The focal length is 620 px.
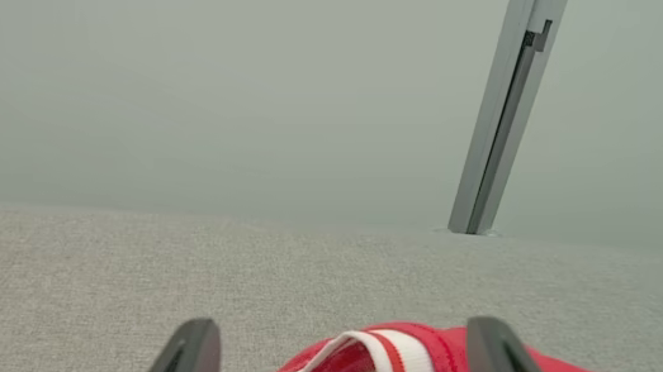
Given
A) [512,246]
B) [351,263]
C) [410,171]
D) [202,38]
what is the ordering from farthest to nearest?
[410,171]
[202,38]
[512,246]
[351,263]

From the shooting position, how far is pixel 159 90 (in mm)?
678

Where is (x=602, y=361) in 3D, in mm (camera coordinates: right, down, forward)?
(149, 95, 323)

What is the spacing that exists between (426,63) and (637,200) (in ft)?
1.191

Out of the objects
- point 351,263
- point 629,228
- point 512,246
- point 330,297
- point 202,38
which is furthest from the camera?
point 629,228

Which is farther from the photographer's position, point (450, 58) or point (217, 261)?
point (450, 58)

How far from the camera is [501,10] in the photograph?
0.704m

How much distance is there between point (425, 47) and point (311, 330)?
468 millimetres

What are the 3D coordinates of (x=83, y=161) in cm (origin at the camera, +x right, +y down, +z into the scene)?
(-26.8, -2.5, 69.2)

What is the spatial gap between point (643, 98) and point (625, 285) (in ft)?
1.398

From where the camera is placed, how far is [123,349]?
279mm

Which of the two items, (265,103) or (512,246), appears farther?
(265,103)

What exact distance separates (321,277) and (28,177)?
1.487 feet

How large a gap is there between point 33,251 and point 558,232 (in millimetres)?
666

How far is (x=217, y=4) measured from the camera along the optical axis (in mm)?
657

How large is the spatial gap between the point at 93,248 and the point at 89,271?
0.112 ft

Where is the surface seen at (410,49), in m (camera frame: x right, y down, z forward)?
(0.086, -0.145, 0.705)

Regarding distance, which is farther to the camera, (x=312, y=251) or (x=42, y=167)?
(x=42, y=167)

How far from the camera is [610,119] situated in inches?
30.71

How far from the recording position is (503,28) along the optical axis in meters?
0.712

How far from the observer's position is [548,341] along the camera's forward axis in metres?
0.335

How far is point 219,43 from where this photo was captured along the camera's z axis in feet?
2.201

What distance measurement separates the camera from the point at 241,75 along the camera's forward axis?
68.5cm
